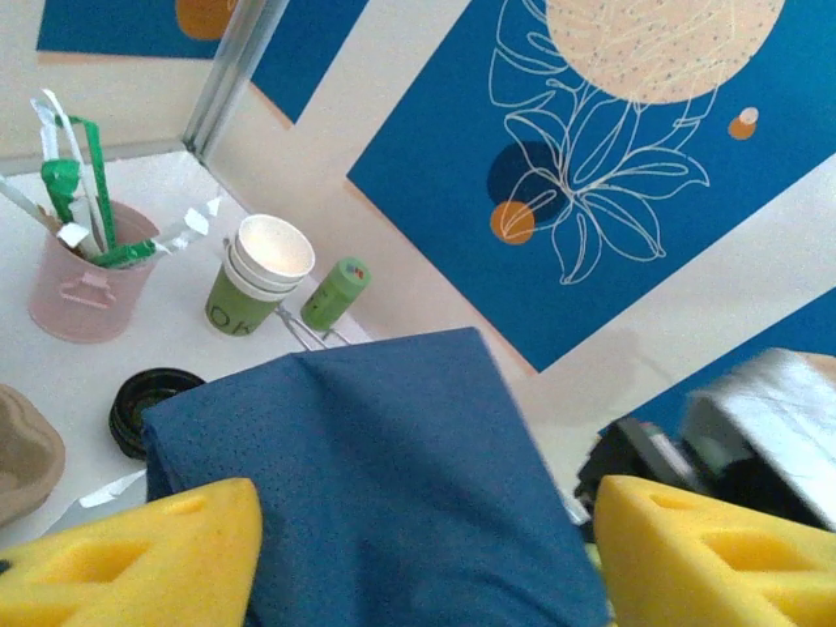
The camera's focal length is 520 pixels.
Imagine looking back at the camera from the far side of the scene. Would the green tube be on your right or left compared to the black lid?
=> Left
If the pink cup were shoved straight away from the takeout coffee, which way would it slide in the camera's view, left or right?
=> Left
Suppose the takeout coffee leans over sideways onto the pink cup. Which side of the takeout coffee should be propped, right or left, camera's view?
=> Left
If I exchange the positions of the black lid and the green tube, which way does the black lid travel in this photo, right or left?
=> Right
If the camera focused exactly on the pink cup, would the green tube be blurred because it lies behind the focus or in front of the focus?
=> Behind the focus
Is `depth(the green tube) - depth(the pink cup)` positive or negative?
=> Positive
